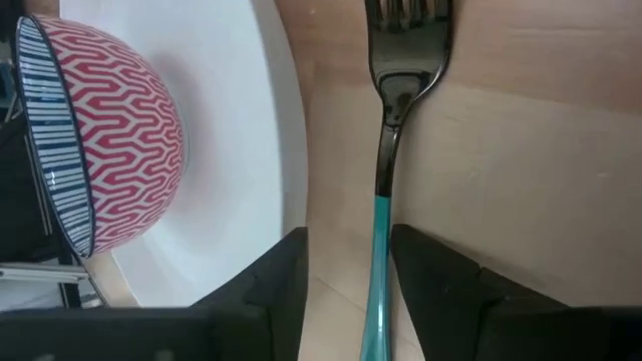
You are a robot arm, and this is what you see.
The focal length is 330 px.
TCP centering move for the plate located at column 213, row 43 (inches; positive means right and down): -2.2, -2.4
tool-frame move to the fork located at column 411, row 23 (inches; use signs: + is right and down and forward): +0.4, -2.5, -0.3
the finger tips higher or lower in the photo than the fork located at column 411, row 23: lower
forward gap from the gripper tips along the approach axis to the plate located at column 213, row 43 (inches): 1.9
